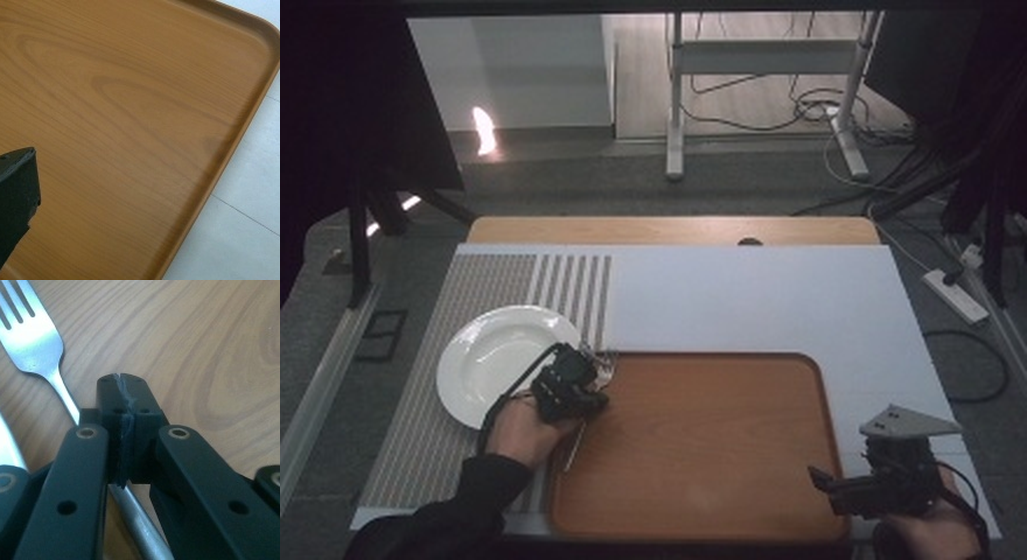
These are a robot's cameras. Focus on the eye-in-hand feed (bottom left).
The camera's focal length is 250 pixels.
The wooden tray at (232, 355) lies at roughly 4.8in from the camera.
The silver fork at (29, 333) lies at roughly 4.0in from the camera.
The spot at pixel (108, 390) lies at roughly 3.7in from the camera.
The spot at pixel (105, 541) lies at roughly 4.0in from the camera.
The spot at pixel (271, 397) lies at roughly 4.9in from the camera.
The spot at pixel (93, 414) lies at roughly 3.5in from the camera.
